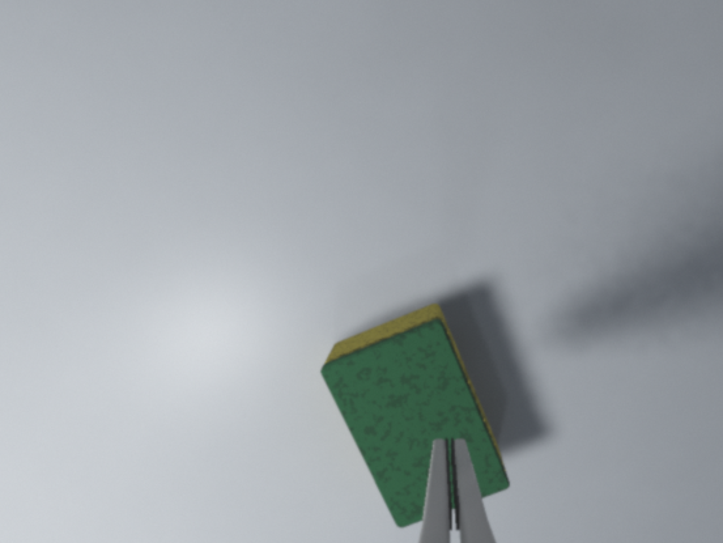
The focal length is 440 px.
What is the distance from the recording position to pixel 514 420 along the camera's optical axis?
0.229 m

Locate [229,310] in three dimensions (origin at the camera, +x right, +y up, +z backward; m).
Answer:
(-0.065, -0.021, -0.237)

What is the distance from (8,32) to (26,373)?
164mm

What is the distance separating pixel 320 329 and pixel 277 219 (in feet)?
0.194

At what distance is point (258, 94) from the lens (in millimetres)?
216

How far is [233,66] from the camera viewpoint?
0.215 m

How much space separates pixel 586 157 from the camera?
0.200m

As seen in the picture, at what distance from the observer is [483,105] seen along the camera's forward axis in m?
0.203

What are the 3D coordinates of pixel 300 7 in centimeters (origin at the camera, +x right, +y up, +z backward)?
(-2.5, 11.7, -20.6)

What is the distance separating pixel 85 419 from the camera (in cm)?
25.9

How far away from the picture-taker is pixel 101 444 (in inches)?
10.26

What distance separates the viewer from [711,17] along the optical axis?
18.2cm

